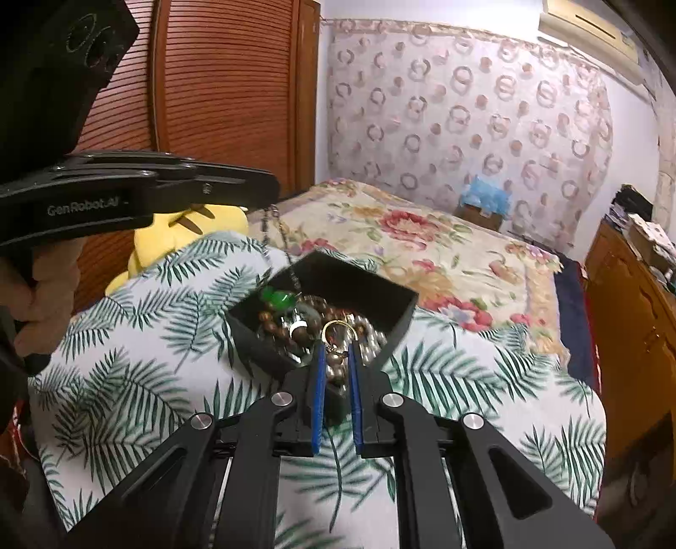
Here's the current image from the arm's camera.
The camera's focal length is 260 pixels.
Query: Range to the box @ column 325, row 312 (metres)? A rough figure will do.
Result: 0.26 metres
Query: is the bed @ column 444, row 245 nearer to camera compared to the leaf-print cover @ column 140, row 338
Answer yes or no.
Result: no
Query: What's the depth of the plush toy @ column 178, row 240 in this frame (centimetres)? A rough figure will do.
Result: 59 centimetres
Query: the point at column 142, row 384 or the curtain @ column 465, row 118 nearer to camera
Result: the point at column 142, row 384
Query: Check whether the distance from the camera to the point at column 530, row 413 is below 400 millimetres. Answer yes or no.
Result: yes
